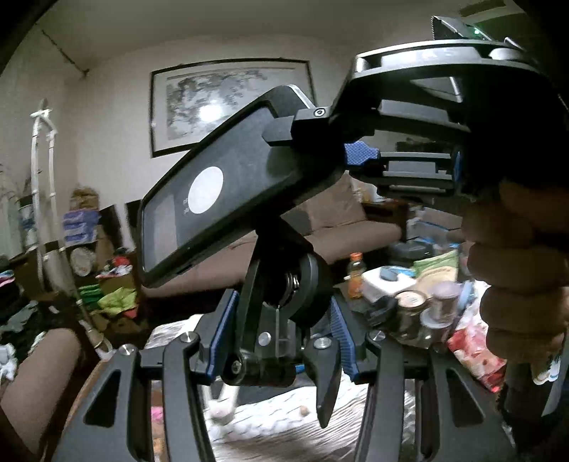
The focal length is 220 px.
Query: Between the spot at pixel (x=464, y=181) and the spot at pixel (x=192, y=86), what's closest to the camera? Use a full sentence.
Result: From the camera's viewpoint, the closer of the spot at pixel (x=464, y=181) and the spot at pixel (x=192, y=86) is the spot at pixel (x=464, y=181).
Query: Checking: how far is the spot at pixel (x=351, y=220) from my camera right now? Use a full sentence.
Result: Seen from the camera, the spot at pixel (x=351, y=220) lies at a depth of 1896 millimeters.
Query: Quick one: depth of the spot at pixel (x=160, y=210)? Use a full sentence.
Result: The spot at pixel (x=160, y=210) is at a depth of 167 millimeters.
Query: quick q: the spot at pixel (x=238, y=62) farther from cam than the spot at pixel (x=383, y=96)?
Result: Yes.
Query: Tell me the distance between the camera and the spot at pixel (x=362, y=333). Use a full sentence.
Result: From the lens, the spot at pixel (x=362, y=333) is about 82 millimeters away.
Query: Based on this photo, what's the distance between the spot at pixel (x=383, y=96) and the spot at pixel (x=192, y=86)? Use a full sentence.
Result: Going straight from the spot at pixel (x=383, y=96) to the spot at pixel (x=192, y=86) covers 2354 millimeters.
